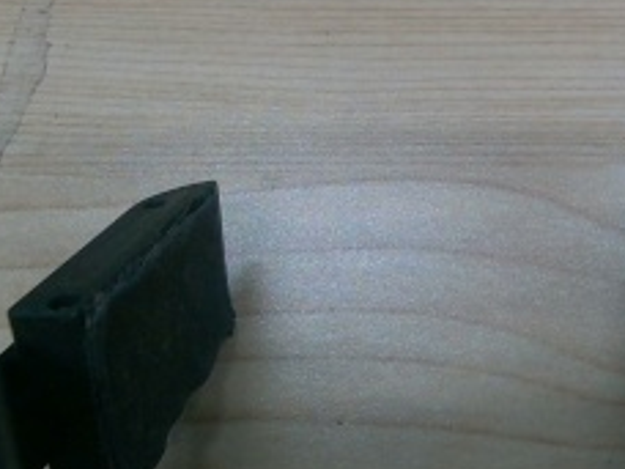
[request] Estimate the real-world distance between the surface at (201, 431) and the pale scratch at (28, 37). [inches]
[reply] About 3.9 in apart.
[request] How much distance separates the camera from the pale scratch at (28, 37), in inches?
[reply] Approximately 5.7 in.
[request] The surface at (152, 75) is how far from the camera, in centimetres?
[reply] It's 13.5 cm away.
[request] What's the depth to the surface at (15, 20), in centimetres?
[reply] 14.7 cm, roughly.
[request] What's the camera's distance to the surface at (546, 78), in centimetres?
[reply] 12.0 cm, roughly.
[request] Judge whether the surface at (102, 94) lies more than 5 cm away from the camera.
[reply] Yes
